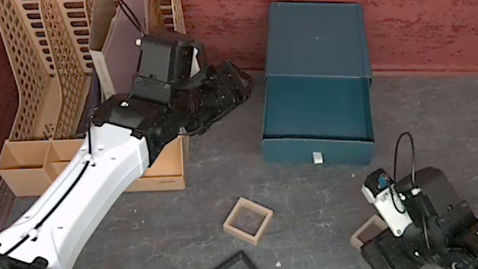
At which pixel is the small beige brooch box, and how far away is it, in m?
(250, 222), 0.990 m
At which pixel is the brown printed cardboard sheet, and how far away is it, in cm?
(101, 0), 96.5 cm
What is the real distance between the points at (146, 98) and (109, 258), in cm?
42.8
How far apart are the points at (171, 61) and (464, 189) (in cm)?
69.8
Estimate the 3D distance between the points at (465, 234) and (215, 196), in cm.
53.6
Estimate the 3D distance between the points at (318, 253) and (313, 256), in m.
0.010
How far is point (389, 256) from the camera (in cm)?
74.8
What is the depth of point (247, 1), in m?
1.116
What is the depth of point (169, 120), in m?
0.621
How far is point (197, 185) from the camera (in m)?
1.044
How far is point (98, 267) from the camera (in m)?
0.931
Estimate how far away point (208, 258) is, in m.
0.949
